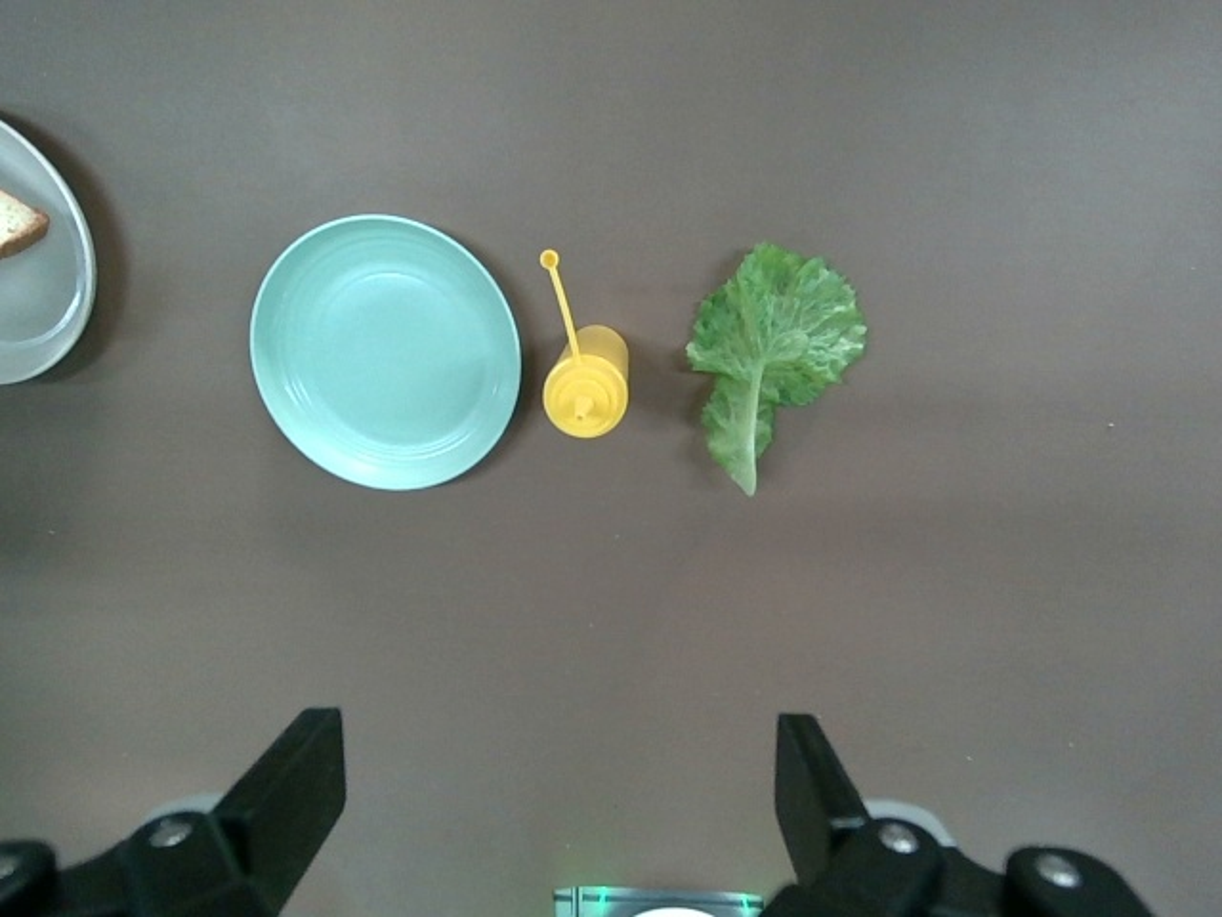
Q1. Does the mint green plate at (384, 333) have a width larger than 0.1 m?
A: No
B: Yes
A1. B

Q2. how far apart the mint green plate at (384, 333) and the yellow squeeze bottle at (587, 381)
A: 0.456 m
B: 0.217 m
C: 0.662 m
D: 0.315 m
A2. B

Q3. Is the yellow squeeze bottle nearer the camera than the mint green plate at (384, 333), or is it the reverse?
A: the yellow squeeze bottle
B: the mint green plate
A3. A

Q4. Distance of the lettuce from the lens?
A: 0.256 m
B: 0.125 m
C: 1.063 m
D: 0.521 m
A4. D

